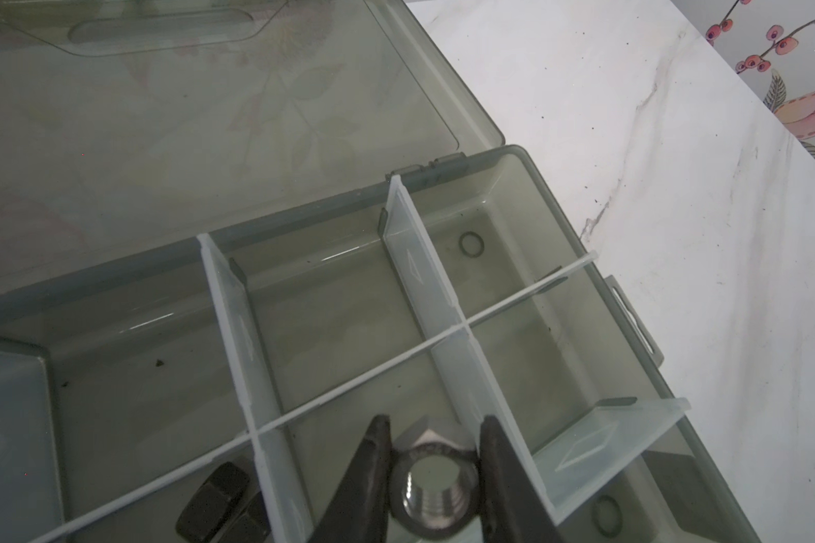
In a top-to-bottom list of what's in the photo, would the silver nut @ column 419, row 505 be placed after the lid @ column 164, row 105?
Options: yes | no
yes
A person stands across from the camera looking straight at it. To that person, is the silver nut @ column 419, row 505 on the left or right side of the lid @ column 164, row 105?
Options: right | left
left
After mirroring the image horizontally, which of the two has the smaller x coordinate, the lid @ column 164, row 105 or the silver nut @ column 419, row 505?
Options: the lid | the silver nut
the silver nut
